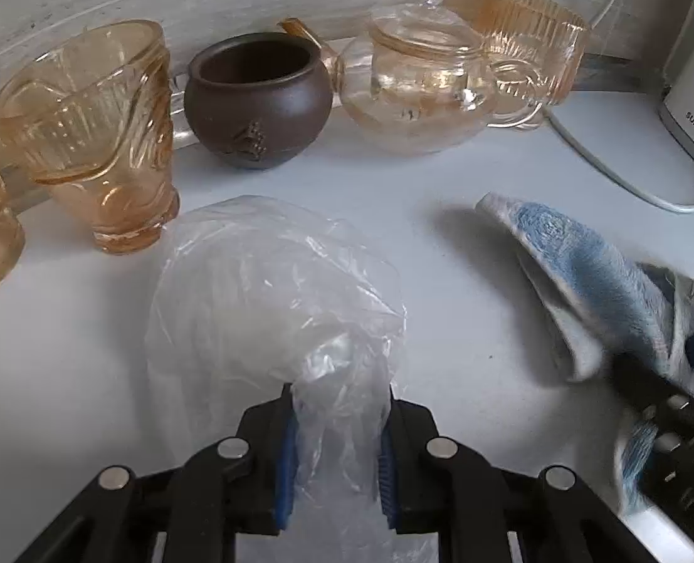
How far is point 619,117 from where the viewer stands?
277 millimetres

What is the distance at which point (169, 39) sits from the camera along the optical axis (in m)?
0.155

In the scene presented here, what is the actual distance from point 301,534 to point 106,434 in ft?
0.266

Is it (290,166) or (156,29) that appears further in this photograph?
(290,166)

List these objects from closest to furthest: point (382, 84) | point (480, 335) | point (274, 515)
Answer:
point (274, 515), point (480, 335), point (382, 84)

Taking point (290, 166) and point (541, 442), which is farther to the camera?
point (290, 166)

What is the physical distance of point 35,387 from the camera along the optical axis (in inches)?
4.64

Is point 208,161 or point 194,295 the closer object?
point 194,295

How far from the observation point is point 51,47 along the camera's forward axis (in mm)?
121

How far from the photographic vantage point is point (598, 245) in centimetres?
15.3

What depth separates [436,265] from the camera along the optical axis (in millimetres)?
164

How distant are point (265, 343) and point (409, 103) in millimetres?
144

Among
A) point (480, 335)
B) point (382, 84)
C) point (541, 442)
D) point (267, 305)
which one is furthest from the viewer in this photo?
point (382, 84)

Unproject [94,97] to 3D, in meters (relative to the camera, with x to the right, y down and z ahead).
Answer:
(-0.082, -0.061, 0.096)

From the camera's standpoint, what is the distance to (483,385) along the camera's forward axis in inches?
5.34

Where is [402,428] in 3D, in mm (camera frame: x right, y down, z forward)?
(13, 34, 84)

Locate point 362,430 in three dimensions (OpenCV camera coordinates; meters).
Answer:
(0.004, 0.036, 0.089)

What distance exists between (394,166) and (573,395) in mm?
142

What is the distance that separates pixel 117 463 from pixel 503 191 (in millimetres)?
220

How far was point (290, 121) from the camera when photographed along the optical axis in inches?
6.25

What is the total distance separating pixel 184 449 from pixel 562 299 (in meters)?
0.162

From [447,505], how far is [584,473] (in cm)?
9.9

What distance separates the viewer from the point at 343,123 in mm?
213
